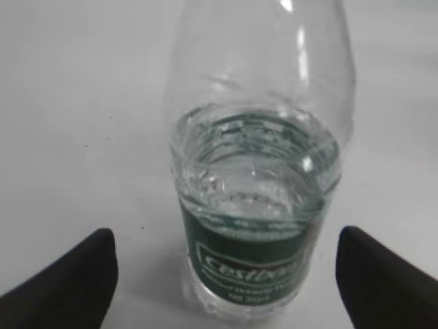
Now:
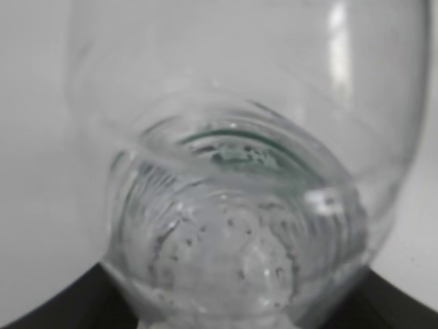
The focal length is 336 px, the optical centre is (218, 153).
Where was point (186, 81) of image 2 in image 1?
[200, 77]
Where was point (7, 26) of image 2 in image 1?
[49, 26]
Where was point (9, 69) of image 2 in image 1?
[49, 61]
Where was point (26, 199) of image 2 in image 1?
[59, 163]
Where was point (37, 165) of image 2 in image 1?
[69, 137]
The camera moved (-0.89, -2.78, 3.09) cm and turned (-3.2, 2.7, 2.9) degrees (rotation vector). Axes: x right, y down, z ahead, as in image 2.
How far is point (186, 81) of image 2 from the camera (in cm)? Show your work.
Match in image 1: (200, 77)
Lens distortion: small
Corrected for the turn = (200, 77) rotated by (3.2, -2.7, -2.9) degrees = (179, 58)
Parallax in y = 58 - 81 = -23 px
Pixels from centre = 58 - 153 = -95 px
Depth = (focal length * move down - pixels from centre * move ahead) / parallax = (336 * (-2.78) - (-95) * 3.09) / (-23) = (-934.08 - (-293.55)) / (-23) = -640.53 / (-23) = 27.8 cm
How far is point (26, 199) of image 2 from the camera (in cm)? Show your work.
Match in image 1: (59, 163)
Lens distortion: small
Corrected for the turn = (59, 163) rotated by (3.2, -2.7, -2.9) degrees = (40, 153)
Parallax in y = 153 - 199 = -46 px
Pixels from centre = 153 - 153 = 0 px
Depth = (focal length * move down - pixels from centre * move ahead) / parallax = (336 * (-2.78) - 0 * 3.09) / (-46) = (-934.08 - 0) / (-46) = -934.08 / (-46) = 20.3 cm
